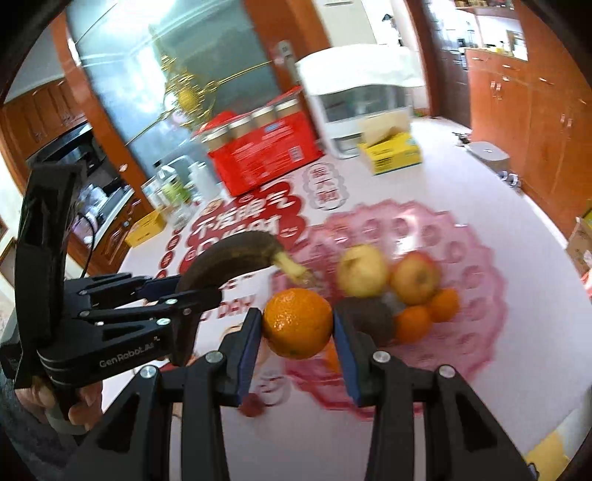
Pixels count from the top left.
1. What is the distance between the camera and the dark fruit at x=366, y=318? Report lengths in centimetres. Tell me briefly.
I'd estimate 22.0 centimeters.
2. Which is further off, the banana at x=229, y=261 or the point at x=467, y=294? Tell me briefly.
The point at x=467, y=294 is further away.
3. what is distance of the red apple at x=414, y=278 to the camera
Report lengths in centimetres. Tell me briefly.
That's 22.3 centimeters.
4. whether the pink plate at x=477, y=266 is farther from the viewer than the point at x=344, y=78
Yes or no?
No
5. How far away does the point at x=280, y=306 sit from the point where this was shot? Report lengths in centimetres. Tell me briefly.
11.1 centimeters.
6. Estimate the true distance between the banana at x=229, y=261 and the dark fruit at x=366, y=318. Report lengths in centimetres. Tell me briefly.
Roughly 14.9 centimeters in a straight line.
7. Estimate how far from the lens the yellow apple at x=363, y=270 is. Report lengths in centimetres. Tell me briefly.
24.6 centimeters or so.
